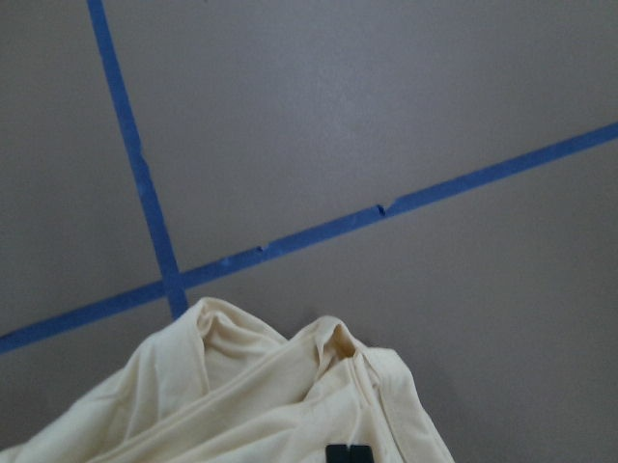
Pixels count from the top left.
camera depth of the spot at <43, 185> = 270 mm
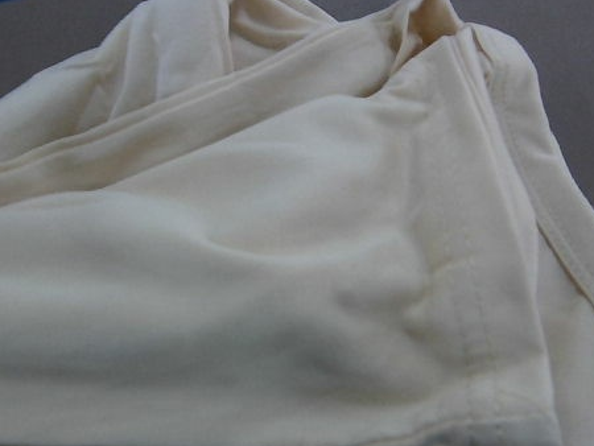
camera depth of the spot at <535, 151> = 198 mm
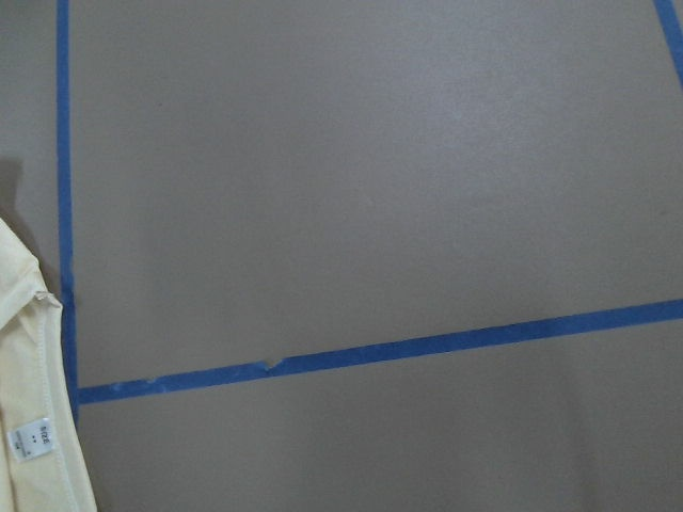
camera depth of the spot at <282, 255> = 302 mm
